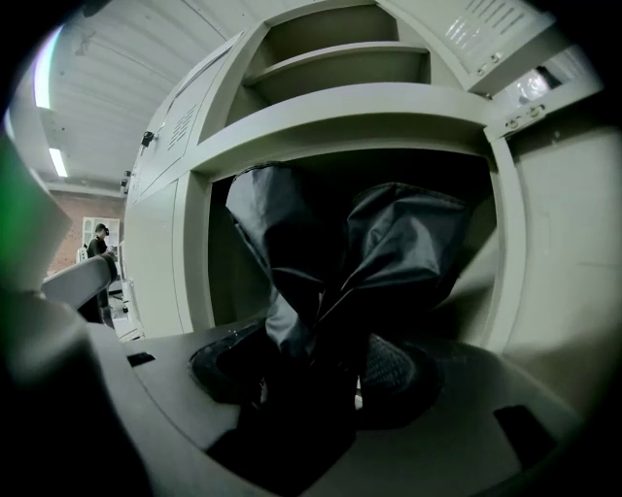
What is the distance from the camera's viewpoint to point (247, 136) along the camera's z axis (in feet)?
0.298

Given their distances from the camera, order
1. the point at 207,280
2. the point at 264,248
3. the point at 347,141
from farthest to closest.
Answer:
the point at 207,280 > the point at 347,141 > the point at 264,248

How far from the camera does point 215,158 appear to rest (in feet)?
0.347

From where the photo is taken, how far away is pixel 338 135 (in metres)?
0.082

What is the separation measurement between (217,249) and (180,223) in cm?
4.9

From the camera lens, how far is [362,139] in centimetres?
8.2

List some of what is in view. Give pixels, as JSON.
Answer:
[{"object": "person", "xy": [100, 244]}, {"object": "black folded umbrella", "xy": [330, 273]}]

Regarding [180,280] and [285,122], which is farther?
[180,280]

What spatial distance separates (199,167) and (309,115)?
118 millimetres

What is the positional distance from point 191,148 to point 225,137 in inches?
2.66

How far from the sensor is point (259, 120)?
8.7 centimetres

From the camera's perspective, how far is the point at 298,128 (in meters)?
0.080

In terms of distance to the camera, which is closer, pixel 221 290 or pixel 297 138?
pixel 297 138

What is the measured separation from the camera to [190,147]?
0.122 m

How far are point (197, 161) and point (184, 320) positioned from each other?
0.174 m

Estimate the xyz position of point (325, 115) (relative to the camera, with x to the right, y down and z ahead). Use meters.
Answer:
(0.008, -0.081, 0.072)

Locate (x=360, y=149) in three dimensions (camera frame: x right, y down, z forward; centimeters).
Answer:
(3.3, -6.8, 8.9)

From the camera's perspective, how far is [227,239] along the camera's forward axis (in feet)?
0.515
